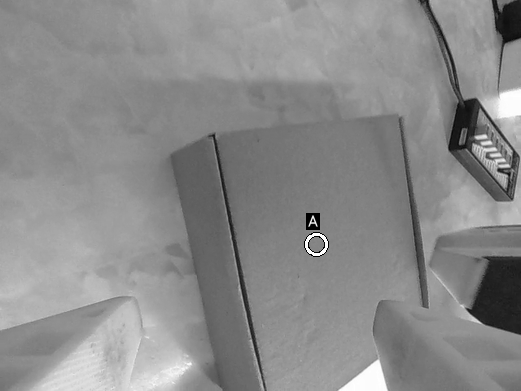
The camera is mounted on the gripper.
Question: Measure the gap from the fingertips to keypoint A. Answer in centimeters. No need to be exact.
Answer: Roughly 9 cm

